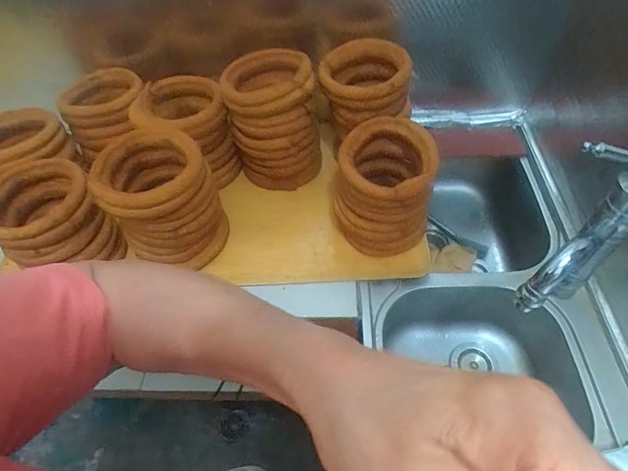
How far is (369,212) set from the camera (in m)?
0.688

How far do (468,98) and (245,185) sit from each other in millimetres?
622

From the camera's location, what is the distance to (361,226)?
0.720m

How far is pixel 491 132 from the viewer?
97.4 centimetres

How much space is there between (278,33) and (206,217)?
0.583m

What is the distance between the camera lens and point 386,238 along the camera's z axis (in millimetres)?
717

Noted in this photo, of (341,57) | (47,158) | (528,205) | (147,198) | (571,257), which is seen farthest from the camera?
(528,205)

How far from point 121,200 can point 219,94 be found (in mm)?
336

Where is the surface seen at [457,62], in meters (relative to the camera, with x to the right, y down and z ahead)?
(0.343, -0.415, 0.988)

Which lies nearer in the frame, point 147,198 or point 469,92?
point 147,198

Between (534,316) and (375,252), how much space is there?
0.290 m

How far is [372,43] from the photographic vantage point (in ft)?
2.646

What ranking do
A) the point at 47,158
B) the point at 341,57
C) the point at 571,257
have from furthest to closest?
the point at 341,57, the point at 47,158, the point at 571,257

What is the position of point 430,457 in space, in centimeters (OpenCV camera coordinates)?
(3.4, 6.5, 12.1)

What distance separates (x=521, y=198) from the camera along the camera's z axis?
98.6cm

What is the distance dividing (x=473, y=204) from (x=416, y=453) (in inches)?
39.93

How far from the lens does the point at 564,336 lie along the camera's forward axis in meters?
0.676

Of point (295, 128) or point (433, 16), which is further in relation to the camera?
point (433, 16)

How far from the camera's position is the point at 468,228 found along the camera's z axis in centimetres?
108.4

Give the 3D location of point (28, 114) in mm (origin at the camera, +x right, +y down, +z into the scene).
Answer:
(-566, -239, 817)

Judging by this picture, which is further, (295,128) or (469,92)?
(469,92)

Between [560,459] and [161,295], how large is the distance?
20.8 cm

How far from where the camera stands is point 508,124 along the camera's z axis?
3.295 ft
